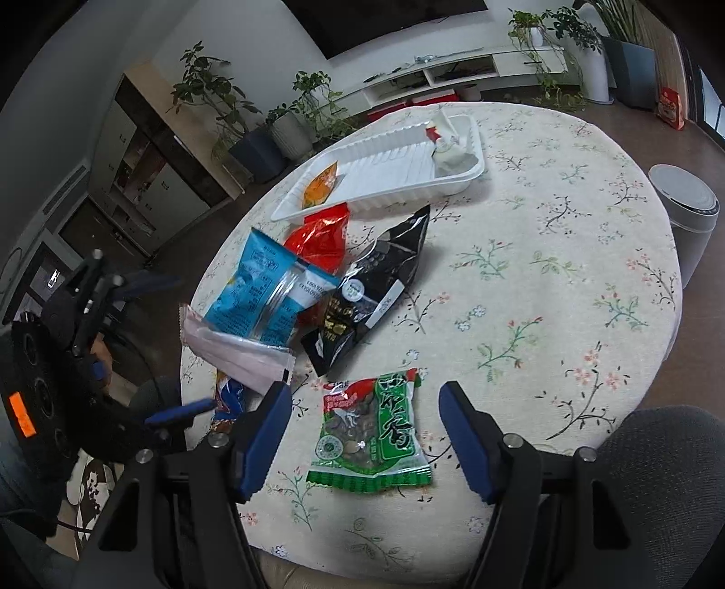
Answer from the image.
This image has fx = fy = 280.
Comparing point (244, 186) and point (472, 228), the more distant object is point (244, 186).
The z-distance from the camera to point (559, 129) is 245 millimetres.
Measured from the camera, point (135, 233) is 3760 millimetres away.
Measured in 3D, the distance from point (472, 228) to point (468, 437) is 192 millimetres.
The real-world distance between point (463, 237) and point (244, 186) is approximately 3561 millimetres.
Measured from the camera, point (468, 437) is 80 millimetres away.
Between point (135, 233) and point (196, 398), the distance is 5634 millimetres.
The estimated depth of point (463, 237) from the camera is 220 millimetres.
